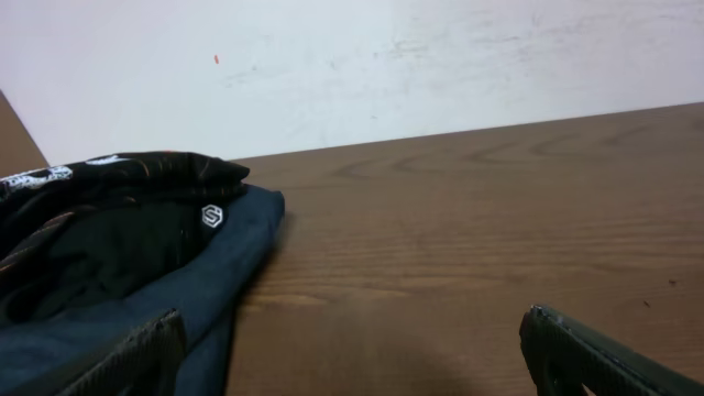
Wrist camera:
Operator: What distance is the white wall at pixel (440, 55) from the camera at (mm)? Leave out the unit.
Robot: 542
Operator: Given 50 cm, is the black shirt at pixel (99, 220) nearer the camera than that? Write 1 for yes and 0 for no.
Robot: 1
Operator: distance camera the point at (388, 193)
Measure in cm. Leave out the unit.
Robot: 46.8
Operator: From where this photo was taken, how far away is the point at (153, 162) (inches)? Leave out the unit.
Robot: 11.5
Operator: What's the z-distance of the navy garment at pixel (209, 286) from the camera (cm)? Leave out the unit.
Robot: 27.5
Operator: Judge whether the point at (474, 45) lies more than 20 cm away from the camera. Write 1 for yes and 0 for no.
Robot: 1
